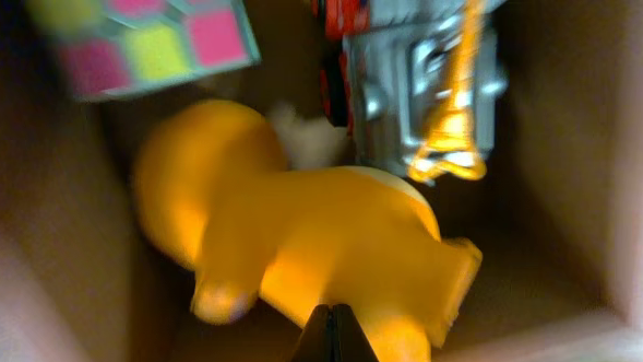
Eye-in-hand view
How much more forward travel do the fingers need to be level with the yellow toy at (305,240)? 14 millimeters ahead.
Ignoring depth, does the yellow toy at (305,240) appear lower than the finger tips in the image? No.
